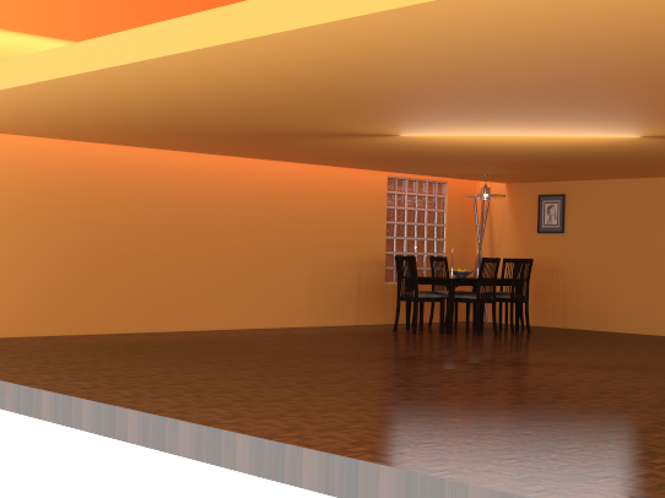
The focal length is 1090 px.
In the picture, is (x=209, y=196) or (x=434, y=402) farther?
(x=209, y=196)

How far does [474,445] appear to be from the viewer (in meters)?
4.61

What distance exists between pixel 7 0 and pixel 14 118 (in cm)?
201

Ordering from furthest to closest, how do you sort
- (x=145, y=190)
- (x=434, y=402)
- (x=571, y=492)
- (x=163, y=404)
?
(x=145, y=190) → (x=434, y=402) → (x=163, y=404) → (x=571, y=492)

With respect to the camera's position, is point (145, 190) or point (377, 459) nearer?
point (377, 459)

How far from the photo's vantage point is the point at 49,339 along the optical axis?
923 centimetres

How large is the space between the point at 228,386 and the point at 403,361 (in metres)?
2.24

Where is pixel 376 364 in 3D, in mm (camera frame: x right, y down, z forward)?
(313, 839, 7898)

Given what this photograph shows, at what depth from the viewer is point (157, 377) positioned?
6690 mm

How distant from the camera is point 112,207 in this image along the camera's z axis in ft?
32.8

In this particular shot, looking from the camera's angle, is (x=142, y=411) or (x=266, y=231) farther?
(x=266, y=231)

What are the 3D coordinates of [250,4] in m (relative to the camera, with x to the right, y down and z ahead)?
(-0.35, -1.06, 4.71)

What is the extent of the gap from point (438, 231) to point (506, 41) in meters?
8.68

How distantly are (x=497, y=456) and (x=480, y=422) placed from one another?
91 cm

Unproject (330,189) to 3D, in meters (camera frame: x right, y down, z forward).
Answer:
(-0.02, -0.65, 12.02)

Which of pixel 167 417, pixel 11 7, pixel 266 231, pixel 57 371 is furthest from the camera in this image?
pixel 266 231

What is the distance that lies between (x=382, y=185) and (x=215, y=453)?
803 centimetres

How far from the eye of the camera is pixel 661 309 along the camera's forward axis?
475 inches

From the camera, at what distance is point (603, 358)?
8.99m

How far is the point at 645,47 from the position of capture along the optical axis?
4.82m

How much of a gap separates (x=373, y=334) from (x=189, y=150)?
2.69 metres

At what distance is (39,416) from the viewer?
233 inches

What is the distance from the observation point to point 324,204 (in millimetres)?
11959
